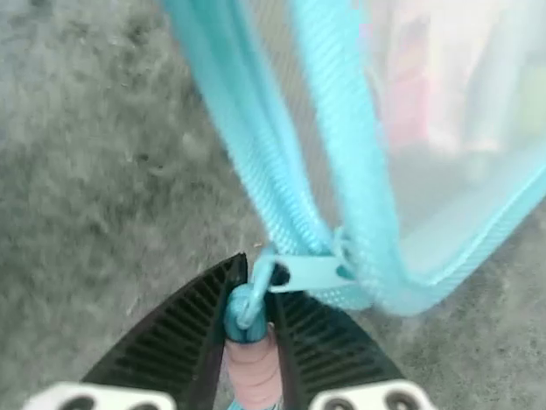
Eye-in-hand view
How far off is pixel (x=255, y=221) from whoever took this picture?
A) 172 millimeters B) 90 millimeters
A) 172 millimeters
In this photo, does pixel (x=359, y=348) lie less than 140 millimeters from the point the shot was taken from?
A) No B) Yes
B) Yes
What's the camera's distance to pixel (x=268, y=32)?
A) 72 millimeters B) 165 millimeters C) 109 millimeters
B) 165 millimeters
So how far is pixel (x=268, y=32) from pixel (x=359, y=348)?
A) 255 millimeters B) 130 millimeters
B) 130 millimeters
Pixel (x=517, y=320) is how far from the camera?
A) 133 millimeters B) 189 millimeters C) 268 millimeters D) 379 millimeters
B) 189 millimeters
